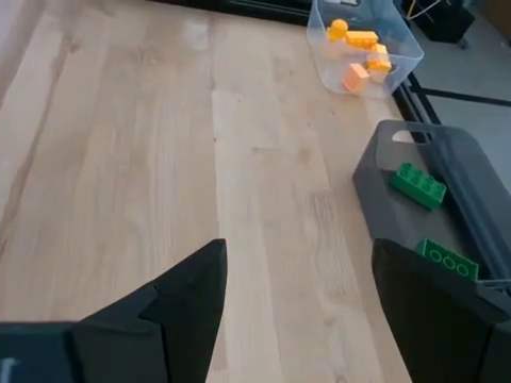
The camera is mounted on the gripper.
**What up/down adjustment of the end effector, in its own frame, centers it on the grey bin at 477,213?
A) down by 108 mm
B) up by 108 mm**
A

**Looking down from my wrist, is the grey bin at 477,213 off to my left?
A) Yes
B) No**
B

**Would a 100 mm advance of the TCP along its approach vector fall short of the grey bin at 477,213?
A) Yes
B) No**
A

